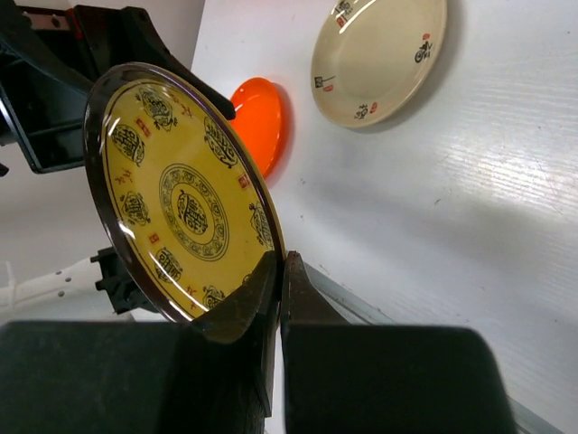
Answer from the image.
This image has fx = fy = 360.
Q1. Next: depth of the point at 20,193 minus depth of the point at 393,257.
[1] 0.644 m [2] 0.299 m
A1. [2]

Q2. Next: depth of the point at 454,141 minus depth of the point at 512,296.
[1] 0.370 m [2] 0.038 m [3] 0.081 m [4] 0.174 m
A2. [2]

Q3. Next: depth of the point at 449,60 minus depth of the point at 551,120.
[1] 0.095 m [2] 0.055 m
A3. [2]

Q4. Length of the straight line joining the point at 393,257 and the point at 512,296?
[1] 0.097 m [2] 0.050 m
A4. [1]

